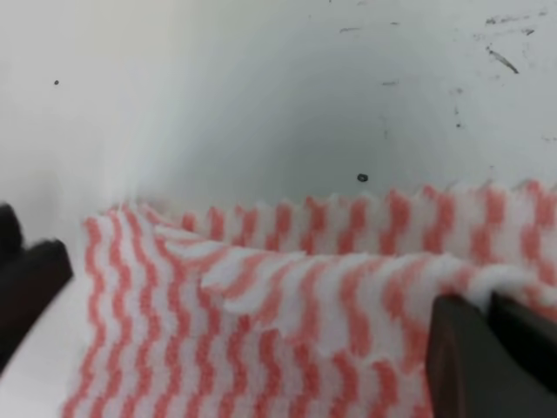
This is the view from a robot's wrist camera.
**depth from camera for pixel x=364, y=247**
187 millimetres

**i need the depth for pixel x=208, y=212**
218 millimetres

**How far off is pixel x=480, y=239 from whoever took this picture?**
171 millimetres

**Is pixel x=198, y=124 located more distant from the camera compared to pixel x=271, y=375?**
yes

**How far is pixel x=341, y=16 from where the picture was taken?**
206 millimetres

**If I'm looking through this camera, how far away is pixel x=29, y=50?**
283 millimetres

**What distance separates pixel x=198, y=124 from pixel x=480, y=239?**
123 millimetres

**how far is pixel x=364, y=247 from pixel x=341, y=16 in real life**
91 millimetres

